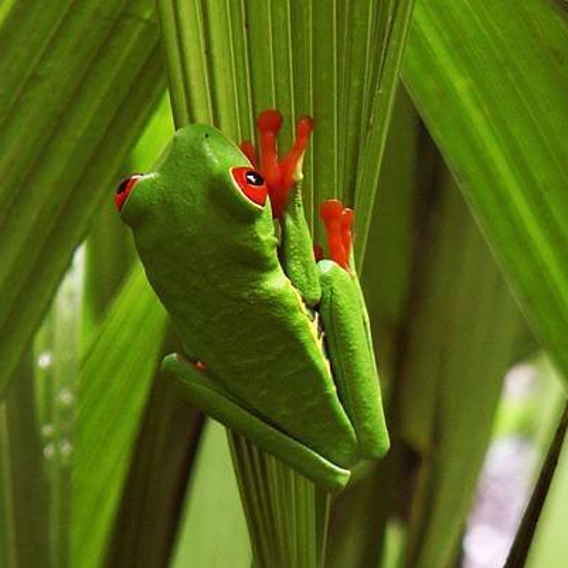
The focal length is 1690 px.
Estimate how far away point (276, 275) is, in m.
0.224
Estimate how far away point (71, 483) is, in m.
0.278
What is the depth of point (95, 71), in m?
0.244
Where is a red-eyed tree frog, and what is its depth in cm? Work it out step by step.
Location: (259, 298)
Edges: (183, 128), (344, 485)
Span in pixels = sqrt((344 - 183)**2 + (485 - 128)**2) = 392 px
Physical span ~ 5.2 cm
Distance = focal length * physical span / span in pixels = 1690 * 5.2 / 392 = 22.4 cm
